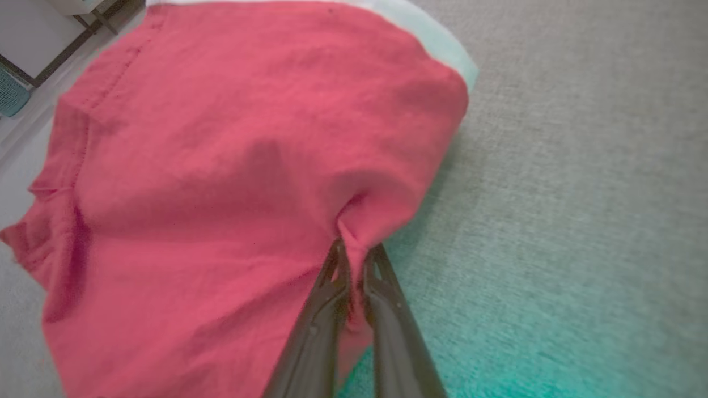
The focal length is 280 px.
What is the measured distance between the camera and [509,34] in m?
0.15

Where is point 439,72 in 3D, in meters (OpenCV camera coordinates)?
(0.027, -0.039, 0.090)

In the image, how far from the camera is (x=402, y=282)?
10.0 centimetres

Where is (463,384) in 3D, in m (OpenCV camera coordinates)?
(0.034, 0.056, 0.080)

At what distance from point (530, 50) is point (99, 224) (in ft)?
0.68

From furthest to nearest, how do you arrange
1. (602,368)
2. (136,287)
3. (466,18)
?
1. (466,18)
2. (136,287)
3. (602,368)

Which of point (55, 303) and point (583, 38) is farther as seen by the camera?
point (583, 38)

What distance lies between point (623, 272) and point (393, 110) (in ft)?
0.28

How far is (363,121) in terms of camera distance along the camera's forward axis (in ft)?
0.27

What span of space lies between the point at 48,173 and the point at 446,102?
16.5 centimetres

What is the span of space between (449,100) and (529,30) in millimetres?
97

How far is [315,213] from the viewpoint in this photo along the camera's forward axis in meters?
0.09

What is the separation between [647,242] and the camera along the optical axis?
8.4 centimetres

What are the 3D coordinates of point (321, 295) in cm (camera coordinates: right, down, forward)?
(-0.9, 2.5, 7.2)

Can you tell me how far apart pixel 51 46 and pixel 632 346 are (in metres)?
2.50

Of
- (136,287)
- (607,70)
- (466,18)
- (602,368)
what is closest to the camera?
(602,368)

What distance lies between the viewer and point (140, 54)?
0.406 feet

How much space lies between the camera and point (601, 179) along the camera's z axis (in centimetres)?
9.7

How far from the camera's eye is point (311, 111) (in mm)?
83

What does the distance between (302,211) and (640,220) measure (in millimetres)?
110

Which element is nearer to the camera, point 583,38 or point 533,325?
point 533,325

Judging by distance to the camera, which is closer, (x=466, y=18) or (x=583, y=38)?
(x=583, y=38)

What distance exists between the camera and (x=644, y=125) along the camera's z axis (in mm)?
102
